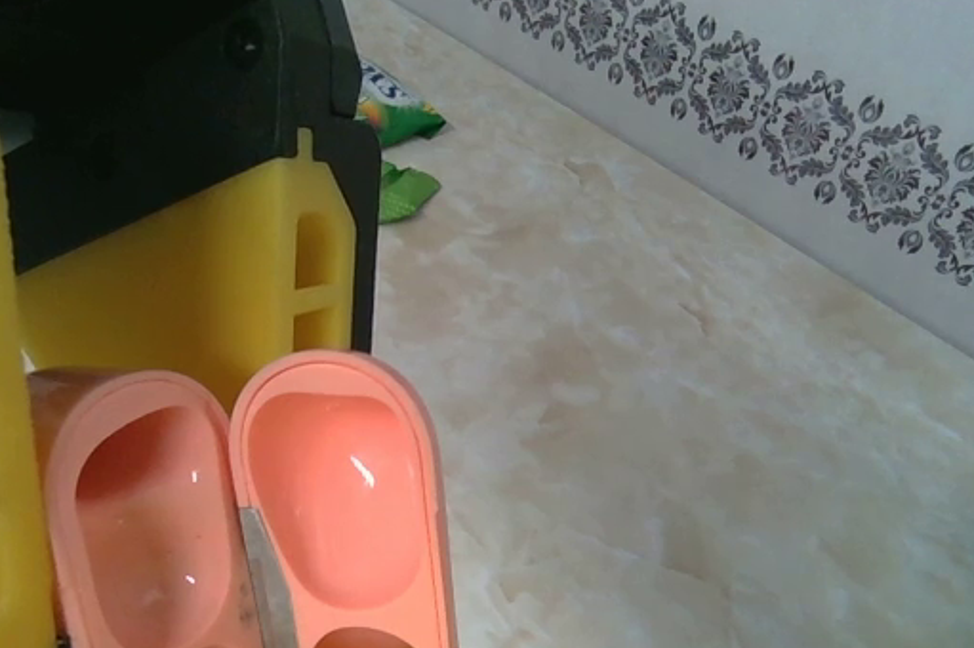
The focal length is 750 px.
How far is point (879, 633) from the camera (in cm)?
32.7
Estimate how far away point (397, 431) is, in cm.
7.8
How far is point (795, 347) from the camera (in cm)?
44.1
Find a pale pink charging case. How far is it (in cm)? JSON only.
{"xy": [324, 458], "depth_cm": 8.2}
